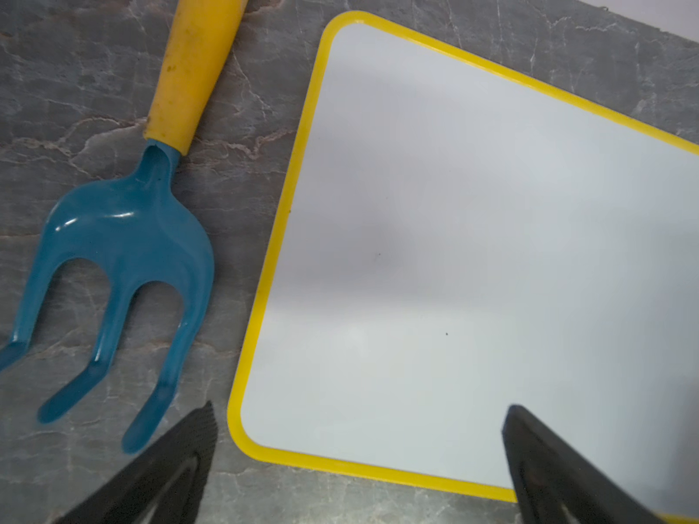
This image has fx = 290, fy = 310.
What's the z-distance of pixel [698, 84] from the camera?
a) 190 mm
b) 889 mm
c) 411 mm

a

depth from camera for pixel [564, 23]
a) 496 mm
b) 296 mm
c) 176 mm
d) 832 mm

c

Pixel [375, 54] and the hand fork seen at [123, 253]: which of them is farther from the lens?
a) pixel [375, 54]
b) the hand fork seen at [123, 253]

a

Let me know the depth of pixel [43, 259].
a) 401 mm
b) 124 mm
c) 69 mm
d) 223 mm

b

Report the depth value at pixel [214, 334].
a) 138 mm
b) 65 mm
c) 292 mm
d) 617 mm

a

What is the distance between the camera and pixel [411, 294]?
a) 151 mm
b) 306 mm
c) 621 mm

a

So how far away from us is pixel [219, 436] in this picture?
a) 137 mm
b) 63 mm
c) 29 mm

a

